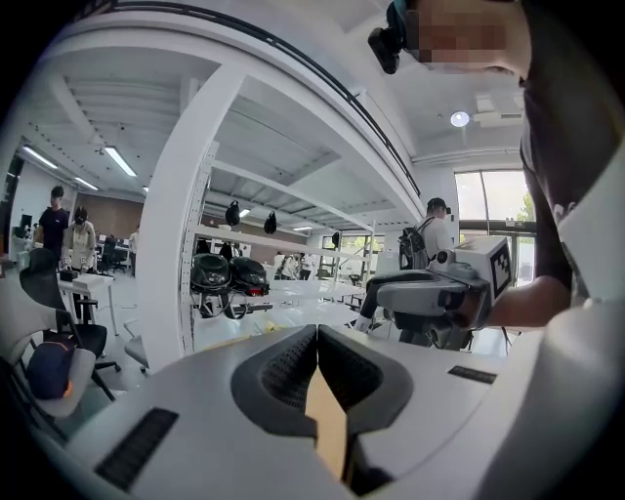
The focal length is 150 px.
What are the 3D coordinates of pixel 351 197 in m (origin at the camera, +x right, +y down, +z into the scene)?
(0.881, -1.265, 3.313)

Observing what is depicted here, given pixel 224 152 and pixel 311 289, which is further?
pixel 224 152

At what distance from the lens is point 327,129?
4.034ft

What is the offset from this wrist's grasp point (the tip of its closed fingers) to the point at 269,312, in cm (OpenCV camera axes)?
(-59.2, 74.4, 169.4)

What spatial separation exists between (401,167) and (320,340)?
13.507 ft

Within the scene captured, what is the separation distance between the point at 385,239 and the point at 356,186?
101.05 inches

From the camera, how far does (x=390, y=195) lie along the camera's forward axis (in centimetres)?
233.7

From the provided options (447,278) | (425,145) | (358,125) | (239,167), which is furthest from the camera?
(425,145)

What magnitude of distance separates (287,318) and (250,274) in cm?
95.1

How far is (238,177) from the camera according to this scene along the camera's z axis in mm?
937

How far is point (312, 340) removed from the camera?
9.8 centimetres

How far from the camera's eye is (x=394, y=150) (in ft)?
8.554

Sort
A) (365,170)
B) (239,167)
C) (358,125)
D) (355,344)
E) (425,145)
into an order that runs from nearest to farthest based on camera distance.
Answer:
(355,344) → (358,125) → (365,170) → (239,167) → (425,145)

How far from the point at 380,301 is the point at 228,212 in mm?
1562

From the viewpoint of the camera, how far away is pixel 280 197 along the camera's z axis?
1283 millimetres

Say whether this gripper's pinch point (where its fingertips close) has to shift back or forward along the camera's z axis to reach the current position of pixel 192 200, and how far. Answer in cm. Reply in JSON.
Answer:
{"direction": "forward", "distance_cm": 58.3}

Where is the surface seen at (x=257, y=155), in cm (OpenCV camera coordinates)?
(-93.1, -157.9, 210.1)

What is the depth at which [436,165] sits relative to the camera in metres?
3.519

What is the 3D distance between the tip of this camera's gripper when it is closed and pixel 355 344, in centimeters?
3.6

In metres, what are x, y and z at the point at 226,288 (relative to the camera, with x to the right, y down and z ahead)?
(-0.583, 0.250, 0.883)

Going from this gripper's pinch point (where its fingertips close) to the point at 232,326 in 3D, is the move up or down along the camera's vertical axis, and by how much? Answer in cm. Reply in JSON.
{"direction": "down", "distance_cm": 67.7}

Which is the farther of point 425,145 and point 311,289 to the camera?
point 425,145

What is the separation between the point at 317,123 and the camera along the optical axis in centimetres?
116.7

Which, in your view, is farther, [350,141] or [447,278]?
[350,141]

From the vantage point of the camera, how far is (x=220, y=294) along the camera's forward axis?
2.722 ft

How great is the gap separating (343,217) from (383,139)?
2273mm

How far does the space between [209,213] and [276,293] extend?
5173 mm
